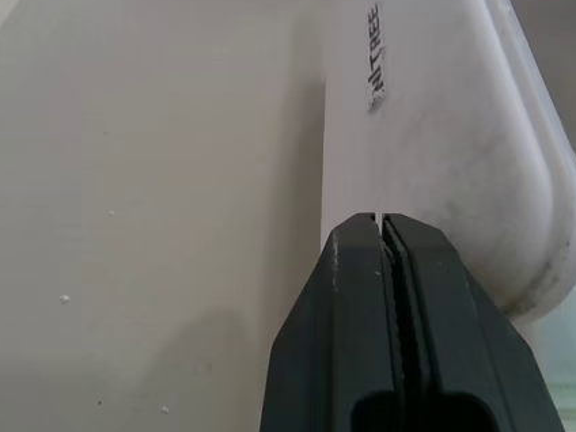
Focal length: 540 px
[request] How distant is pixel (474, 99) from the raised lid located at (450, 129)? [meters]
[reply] Approximately 0.008 meters.
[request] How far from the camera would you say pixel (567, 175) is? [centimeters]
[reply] Approximately 8.0 centimeters.
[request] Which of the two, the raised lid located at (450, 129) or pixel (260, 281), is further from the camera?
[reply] Pixel (260, 281).
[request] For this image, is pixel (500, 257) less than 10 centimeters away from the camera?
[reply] Yes.
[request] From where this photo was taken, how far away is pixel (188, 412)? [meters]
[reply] Approximately 0.151 meters.
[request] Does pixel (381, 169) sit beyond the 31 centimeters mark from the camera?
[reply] No.
